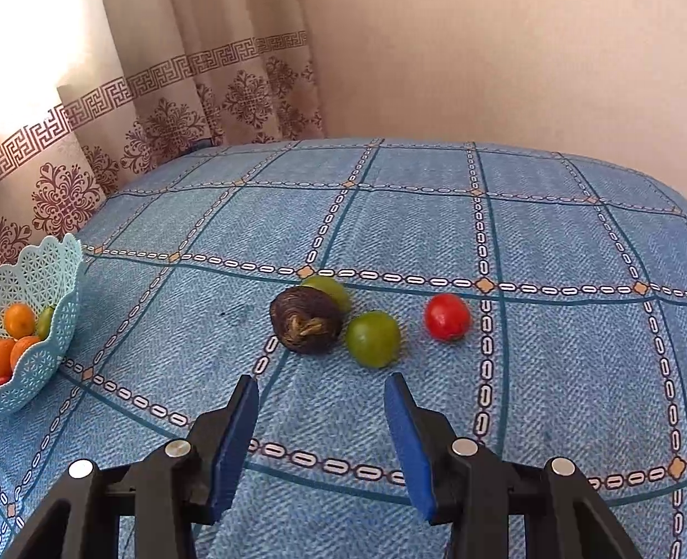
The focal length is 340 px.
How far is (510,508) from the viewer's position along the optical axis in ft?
0.199

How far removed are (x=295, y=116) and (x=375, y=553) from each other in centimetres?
109.9

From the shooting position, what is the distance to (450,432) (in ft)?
0.274

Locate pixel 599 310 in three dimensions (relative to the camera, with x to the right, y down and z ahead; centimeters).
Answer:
(16.9, 1.7, 17.8)

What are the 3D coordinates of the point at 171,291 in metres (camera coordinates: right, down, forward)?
(-0.134, 0.009, 0.244)

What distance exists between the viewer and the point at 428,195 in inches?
12.07

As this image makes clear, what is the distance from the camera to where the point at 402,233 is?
26.2 cm

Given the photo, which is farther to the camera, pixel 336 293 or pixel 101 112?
pixel 101 112

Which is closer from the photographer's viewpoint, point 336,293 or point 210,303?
point 336,293

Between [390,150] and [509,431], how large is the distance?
35.2cm

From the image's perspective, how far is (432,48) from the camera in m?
0.785

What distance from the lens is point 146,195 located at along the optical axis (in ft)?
1.314

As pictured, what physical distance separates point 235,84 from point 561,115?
88.0cm

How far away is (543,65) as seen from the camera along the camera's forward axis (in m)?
0.696

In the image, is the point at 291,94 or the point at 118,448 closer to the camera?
the point at 118,448

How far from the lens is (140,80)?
18.69 inches

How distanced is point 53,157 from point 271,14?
30.52 inches

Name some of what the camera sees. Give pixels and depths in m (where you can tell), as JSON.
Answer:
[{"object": "dark brown fruit", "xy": [306, 319], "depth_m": 0.176}, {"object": "plain wall", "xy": [519, 29]}, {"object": "pale blue lattice basket", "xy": [42, 285], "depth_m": 0.251}, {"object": "red tomato", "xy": [447, 316], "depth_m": 0.178}]
